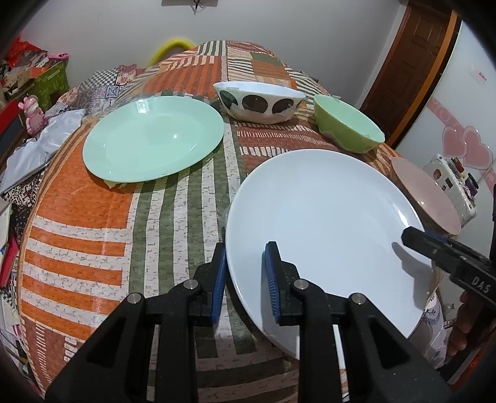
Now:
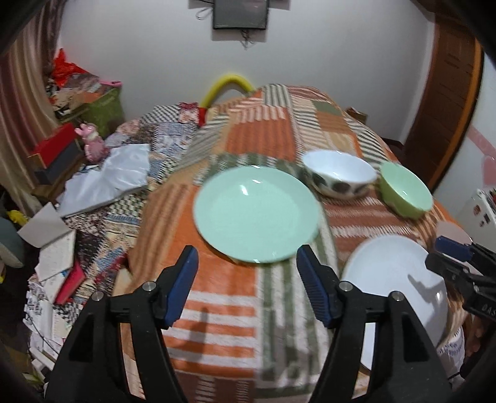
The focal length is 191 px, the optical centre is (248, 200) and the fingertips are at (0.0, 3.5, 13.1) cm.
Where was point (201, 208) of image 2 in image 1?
[92, 137]
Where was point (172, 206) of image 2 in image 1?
[71, 143]
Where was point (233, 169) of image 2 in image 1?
[137, 100]
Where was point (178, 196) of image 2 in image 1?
[80, 133]
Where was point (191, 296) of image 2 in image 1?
[55, 230]
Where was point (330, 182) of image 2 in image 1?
[240, 97]
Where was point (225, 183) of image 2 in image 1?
[125, 113]
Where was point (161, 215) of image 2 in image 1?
[60, 153]
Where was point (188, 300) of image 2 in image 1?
[51, 234]
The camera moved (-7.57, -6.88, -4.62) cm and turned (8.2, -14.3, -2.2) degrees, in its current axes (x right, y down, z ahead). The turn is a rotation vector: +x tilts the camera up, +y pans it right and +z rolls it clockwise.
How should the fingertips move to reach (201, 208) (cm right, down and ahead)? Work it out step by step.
Match in image 1: (92, 137)
Lens distortion: too large to triangulate
Depth by eye ≈ 27.4 cm
Right of the camera ≈ -7.0 cm
Down from the camera ≈ 1.1 cm
Offset = (right, down, depth) − fingertips = (-7.0, 1.1, 27.4) − (0.0, 3.5, 13.1) = (-7.0, -2.4, 14.3) cm
Is that point where the fingertips would close? no
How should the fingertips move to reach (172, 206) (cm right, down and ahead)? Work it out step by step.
Match in image 1: (71, 143)
Lens distortion: too large to triangulate
Depth by eye ≈ 28.3 cm
Right of the camera ≈ -12.0 cm
Down from the camera ≈ 0.9 cm
Offset = (right, down, depth) − fingertips = (-12.0, 0.9, 28.3) − (0.0, 3.5, 13.1) = (-12.0, -2.6, 15.2) cm
Is that point where the fingertips would close? no
